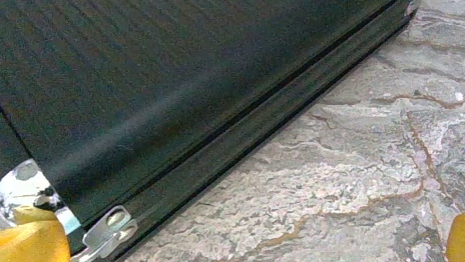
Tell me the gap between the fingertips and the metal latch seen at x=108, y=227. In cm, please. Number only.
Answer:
4
